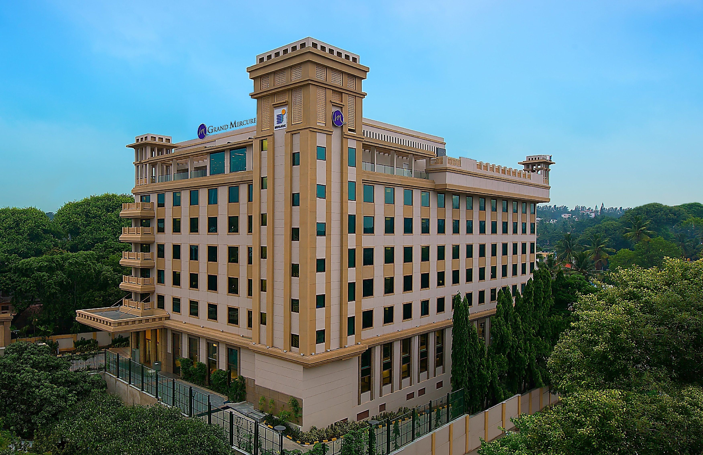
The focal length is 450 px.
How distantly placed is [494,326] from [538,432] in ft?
50.1

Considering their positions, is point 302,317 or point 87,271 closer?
point 302,317

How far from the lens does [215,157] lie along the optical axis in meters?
35.3

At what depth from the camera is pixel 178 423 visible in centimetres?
2262

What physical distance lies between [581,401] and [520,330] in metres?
17.7

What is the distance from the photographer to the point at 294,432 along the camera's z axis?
26.1 meters

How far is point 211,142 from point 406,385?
26.3 metres

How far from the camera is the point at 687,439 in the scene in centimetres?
1562

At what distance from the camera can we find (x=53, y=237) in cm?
7094

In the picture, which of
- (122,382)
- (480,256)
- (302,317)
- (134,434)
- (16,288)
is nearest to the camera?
(134,434)

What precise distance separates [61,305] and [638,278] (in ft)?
184

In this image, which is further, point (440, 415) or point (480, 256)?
point (480, 256)

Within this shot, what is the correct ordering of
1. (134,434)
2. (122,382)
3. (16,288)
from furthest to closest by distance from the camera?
(16,288) > (122,382) > (134,434)

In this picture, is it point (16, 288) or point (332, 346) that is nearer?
point (332, 346)

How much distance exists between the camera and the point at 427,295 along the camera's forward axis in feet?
118

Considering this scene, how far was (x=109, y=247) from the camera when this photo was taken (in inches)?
2547

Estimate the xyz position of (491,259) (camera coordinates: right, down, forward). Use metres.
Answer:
(13.33, 3.01, 43.28)

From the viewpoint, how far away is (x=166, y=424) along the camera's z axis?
2281 centimetres

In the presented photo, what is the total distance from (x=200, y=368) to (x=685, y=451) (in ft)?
100

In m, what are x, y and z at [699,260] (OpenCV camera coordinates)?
(17.04, 1.61, 22.23)

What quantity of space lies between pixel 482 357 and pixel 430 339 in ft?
20.2

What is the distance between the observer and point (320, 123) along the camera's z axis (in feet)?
91.1

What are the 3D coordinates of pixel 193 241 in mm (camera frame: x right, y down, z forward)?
(-12937, 1122, 37062)
